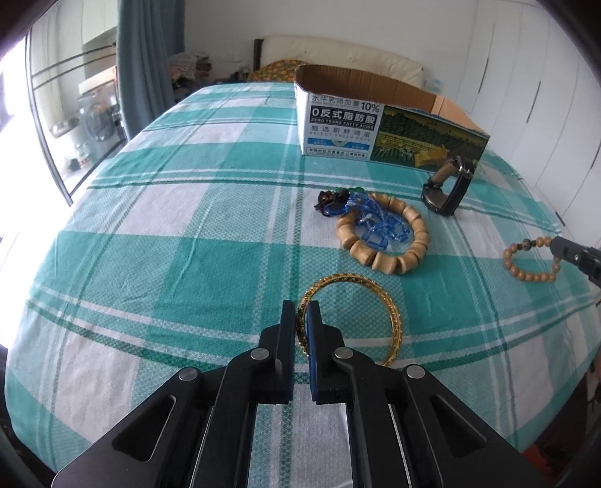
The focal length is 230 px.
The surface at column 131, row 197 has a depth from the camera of 19.9 centimeters.
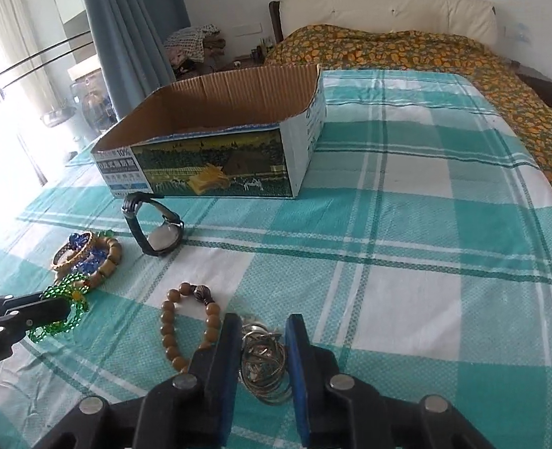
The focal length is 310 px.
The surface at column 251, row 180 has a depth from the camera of 32.0 centimeters.
